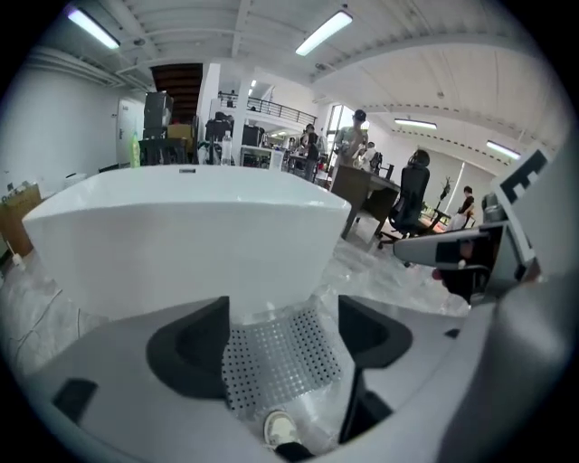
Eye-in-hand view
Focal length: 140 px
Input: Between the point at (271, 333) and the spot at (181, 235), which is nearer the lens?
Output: That would be the spot at (181, 235).
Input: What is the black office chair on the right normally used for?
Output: It is normally used for sitting at a desk.
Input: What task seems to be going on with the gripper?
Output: The gripper seems to be positioned in front of a large white object, but the exact task isn't clear.
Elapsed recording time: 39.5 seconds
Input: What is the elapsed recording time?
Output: 39.5 seconds
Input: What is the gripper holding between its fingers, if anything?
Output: It doesn't appear to be holding anything between its fingers.
